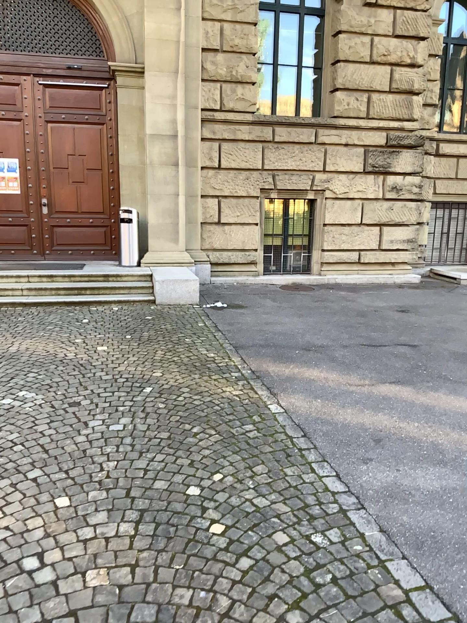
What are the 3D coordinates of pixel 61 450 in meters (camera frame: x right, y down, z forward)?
(-1.12, 0.95, 3.38)

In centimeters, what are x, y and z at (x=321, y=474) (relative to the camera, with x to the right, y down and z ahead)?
(54, 104, 315)

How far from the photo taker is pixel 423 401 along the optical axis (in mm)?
4273

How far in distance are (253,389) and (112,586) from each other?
2.39 m

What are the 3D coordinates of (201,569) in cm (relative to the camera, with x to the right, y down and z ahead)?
(-14, 120, 234)

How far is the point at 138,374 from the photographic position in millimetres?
4742

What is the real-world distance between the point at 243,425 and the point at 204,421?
0.98ft

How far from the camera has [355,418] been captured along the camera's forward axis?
394cm

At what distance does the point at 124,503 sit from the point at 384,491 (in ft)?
4.83

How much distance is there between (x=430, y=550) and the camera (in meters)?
2.49

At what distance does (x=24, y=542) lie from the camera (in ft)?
8.22

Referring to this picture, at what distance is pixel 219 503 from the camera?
2.84m

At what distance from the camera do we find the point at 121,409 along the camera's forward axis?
403 cm

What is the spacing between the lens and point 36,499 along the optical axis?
2.85 meters

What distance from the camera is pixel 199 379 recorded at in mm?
4664

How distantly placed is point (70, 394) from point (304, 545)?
2476 mm

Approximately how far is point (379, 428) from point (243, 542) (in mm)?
1639
